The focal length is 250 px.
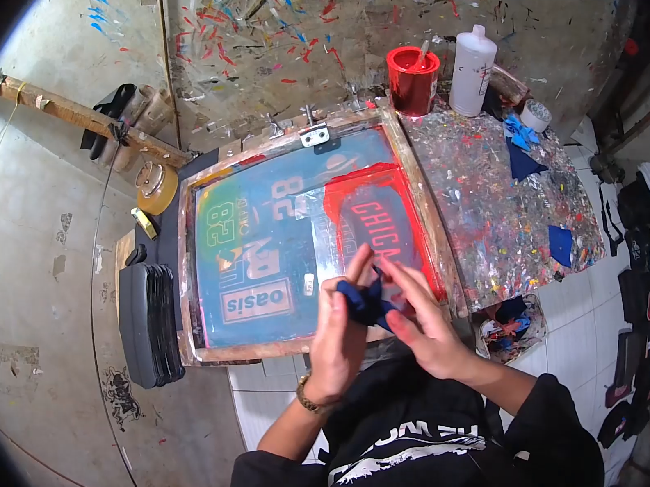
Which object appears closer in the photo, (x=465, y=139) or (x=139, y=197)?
(x=465, y=139)

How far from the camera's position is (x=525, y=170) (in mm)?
414

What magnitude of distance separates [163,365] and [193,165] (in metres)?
0.551

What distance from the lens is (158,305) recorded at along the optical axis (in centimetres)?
49.3

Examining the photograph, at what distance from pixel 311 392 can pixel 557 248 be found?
1.723ft

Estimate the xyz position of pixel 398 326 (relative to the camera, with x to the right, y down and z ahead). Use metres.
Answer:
(0.072, 0.082, 0.233)

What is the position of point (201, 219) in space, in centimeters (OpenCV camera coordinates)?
(-30.7, -6.1, 57.5)

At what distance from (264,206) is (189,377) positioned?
912 mm

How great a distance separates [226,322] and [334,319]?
1.148 feet

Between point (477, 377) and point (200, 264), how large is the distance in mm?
576

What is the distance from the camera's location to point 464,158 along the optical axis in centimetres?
45.7

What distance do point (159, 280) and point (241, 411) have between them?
97.9 centimetres

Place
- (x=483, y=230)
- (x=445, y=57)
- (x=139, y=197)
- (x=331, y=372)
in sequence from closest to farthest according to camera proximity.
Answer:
(x=331, y=372), (x=483, y=230), (x=445, y=57), (x=139, y=197)

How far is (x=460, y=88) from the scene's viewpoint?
41.6cm

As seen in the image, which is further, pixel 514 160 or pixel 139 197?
pixel 139 197

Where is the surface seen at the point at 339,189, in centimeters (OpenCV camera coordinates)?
(2.9, -10.8, 50.1)

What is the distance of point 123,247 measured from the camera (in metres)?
0.664

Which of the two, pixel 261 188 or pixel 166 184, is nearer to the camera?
pixel 261 188

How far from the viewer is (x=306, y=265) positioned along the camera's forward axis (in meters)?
0.476

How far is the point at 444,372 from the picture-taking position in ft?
0.754

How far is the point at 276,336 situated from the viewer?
18.01 inches

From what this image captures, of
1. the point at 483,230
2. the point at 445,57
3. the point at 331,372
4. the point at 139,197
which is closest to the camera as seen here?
the point at 331,372

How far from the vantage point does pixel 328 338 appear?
0.230 metres
